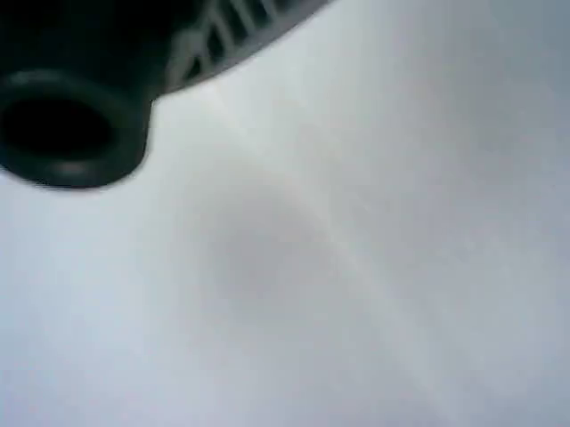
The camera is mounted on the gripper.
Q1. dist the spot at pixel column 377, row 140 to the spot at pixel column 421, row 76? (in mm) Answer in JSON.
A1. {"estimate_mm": 38}

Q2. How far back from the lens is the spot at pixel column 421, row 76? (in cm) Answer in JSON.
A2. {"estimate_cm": 20.1}

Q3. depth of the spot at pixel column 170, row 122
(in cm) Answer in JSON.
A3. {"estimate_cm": 22.1}

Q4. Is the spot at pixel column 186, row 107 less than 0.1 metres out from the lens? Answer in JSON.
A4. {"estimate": false}

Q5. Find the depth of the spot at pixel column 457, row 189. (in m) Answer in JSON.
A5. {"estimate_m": 0.209}

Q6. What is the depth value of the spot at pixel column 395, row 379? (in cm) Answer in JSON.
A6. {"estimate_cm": 23.3}

